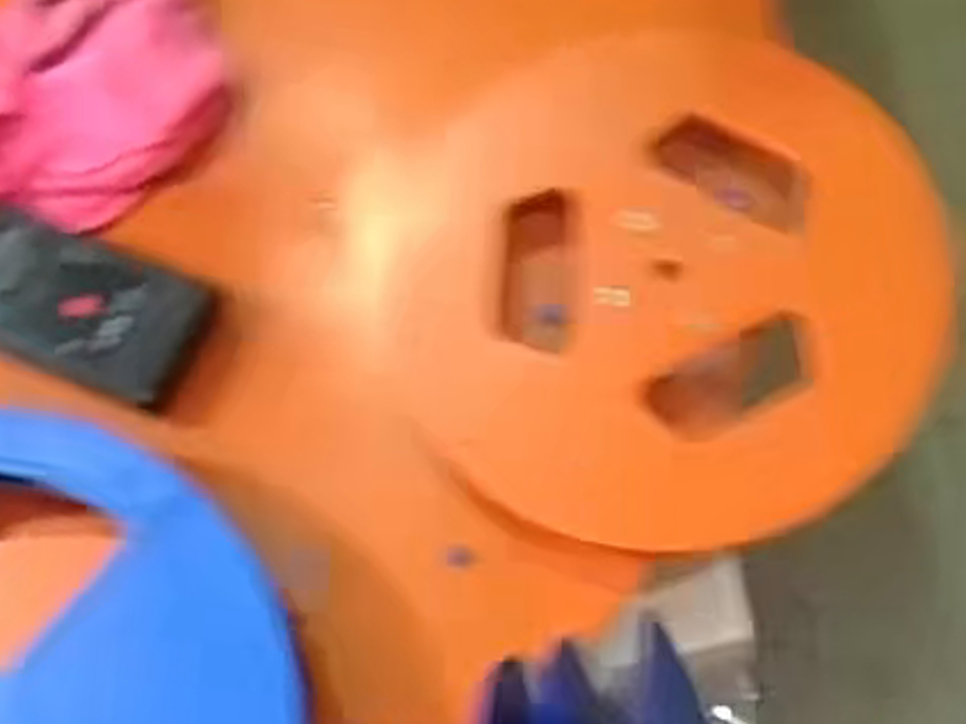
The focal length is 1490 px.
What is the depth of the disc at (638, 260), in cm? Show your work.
Edges: (393, 291), (954, 291)
Actual size ≈ 28.1 cm
Size in pixels = 954 - 393 = 561 px
Distance = focal length · actual size / size in pixels = 1490 · 28.1 / 561 = 74.6 cm
